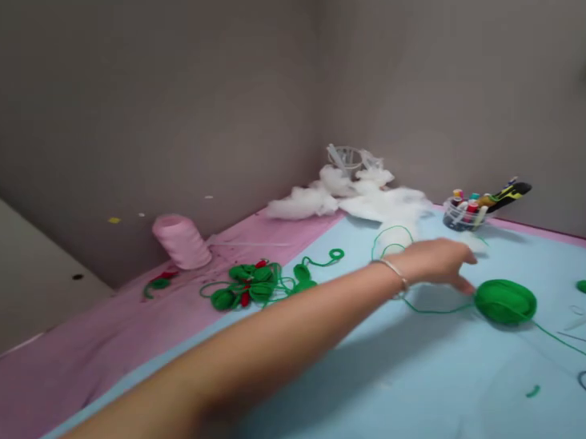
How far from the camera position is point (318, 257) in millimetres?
426

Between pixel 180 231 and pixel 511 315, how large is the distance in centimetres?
44.9

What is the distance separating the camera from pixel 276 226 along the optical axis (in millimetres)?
530

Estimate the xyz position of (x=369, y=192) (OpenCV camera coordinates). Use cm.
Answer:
(16.5, -7.6, 51.4)

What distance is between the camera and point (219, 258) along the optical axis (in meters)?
0.459

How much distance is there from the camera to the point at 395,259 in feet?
0.792

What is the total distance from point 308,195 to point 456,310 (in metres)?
0.352

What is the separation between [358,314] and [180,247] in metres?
0.291

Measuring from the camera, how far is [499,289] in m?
0.273

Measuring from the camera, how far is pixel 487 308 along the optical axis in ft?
0.935

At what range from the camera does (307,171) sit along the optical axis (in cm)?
71.3

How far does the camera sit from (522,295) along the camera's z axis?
25.9 centimetres

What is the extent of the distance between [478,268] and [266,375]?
382 millimetres

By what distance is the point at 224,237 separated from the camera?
510 mm

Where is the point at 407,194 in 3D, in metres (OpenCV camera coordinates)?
(0.253, -0.073, 0.514)

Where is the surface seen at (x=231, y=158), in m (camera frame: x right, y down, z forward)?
(-0.171, -0.240, 0.797)
